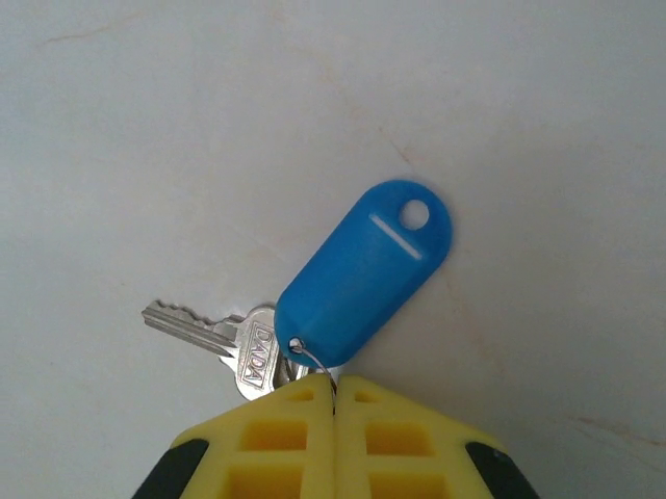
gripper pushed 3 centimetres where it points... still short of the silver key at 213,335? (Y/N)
N

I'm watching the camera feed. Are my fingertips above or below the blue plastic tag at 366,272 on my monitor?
The fingertips appear below the blue plastic tag at 366,272 in the image.

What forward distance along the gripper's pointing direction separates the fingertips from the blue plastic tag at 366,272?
Estimated 6 millimetres.

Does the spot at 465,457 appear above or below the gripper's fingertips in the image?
In the image, the spot at 465,457 is below the gripper's fingertips.

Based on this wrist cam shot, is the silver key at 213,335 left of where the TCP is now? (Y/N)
Y

